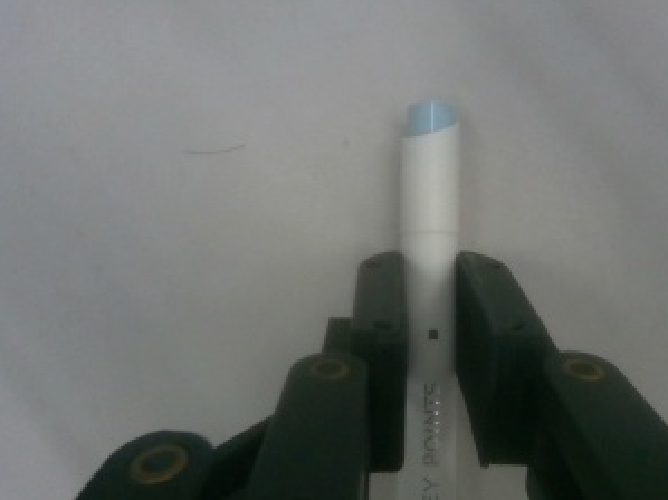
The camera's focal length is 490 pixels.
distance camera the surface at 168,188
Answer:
about 11.9cm
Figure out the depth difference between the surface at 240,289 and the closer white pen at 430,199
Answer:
about 3.0cm
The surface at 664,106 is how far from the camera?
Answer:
about 10.5cm
